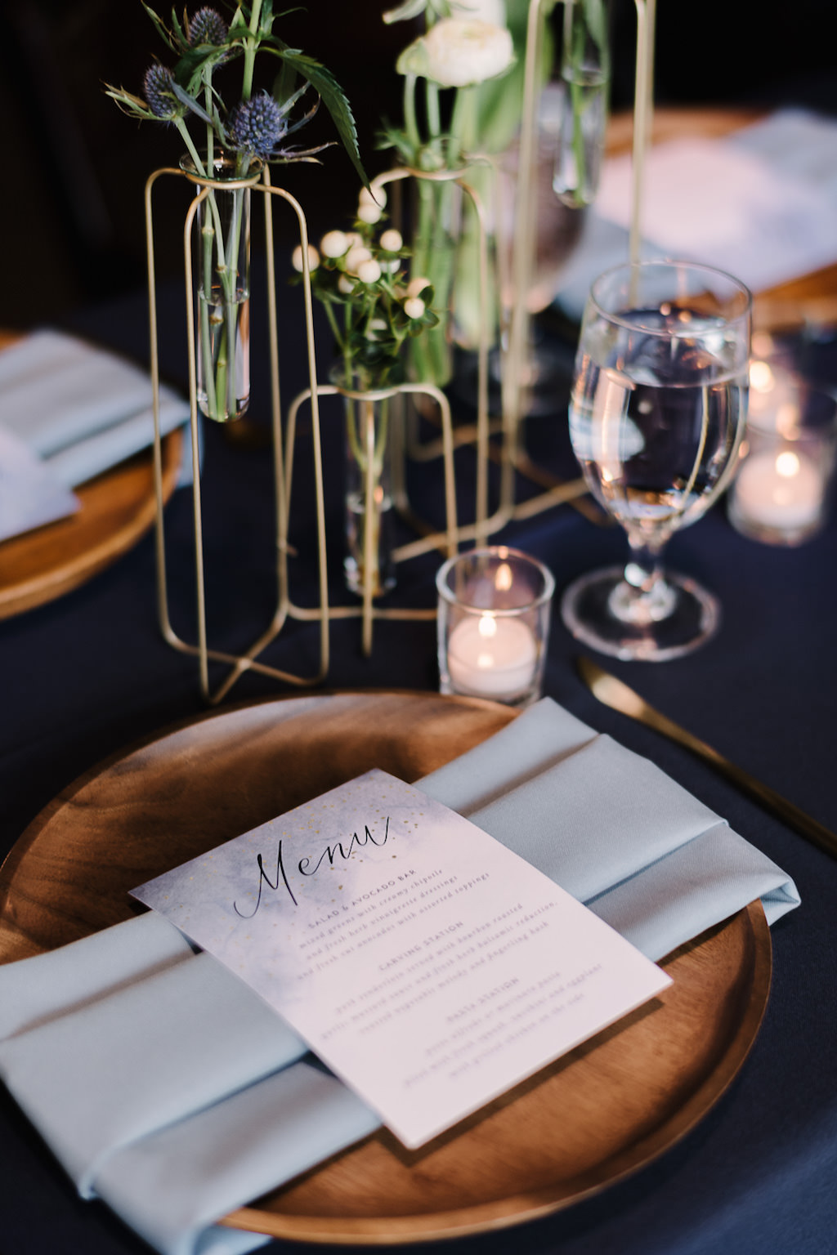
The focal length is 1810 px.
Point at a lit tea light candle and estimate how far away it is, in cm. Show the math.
Location: (492, 657)
Opposite edges: (448, 649), (536, 664)
Span in pixels = √((536 − 448)² + (664 − 649)²) = 89 px
Physical span ≈ 3.5 cm
Distance = focal length × physical span ÷ span in pixels = 1810 × 3.5 ÷ 89 = 71.2 cm
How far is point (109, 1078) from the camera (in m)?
0.552
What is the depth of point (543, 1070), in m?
0.567
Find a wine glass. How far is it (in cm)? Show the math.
Location: (655, 442)
Opposite edges: (637, 657), (674, 261)
Span in pixels = √((674 − 637)² + (657 − 261)²) = 398 px
Physical span ≈ 15.8 cm
Distance = focal length × physical span ÷ span in pixels = 1810 × 15.8 ÷ 398 = 71.9 cm
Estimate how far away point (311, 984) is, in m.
0.574
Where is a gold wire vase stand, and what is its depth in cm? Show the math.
Location: (278, 456)
Opposite edges: (225, 180), (293, 685)
Span in pixels = √((293 − 225)² + (685 − 180)²) = 510 px
Physical span ≈ 21.2 cm
Distance = focal length × physical span ÷ span in pixels = 1810 × 21.2 ÷ 510 = 75.2 cm
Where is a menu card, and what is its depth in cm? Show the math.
Location: (408, 948)
Opposite edges: (182, 865), (607, 1023)
Span in pixels = √((607 − 182)² + (1023 − 865)²) = 453 px
Physical span ≈ 14.7 cm
Distance = focal length × physical span ÷ span in pixels = 1810 × 14.7 ÷ 453 = 58.7 cm
